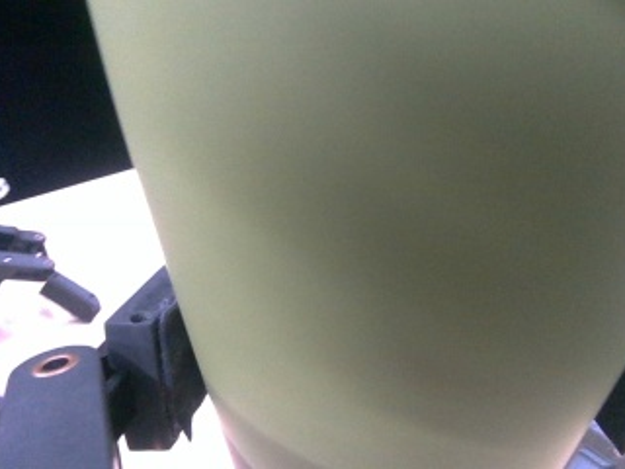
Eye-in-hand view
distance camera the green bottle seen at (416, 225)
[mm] 41 mm
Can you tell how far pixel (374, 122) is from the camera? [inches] 1.4 in
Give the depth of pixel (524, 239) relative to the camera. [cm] 4.0 cm
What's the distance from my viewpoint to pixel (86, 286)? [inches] 14.1 in
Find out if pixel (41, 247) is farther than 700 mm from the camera no
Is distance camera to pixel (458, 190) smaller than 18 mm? no
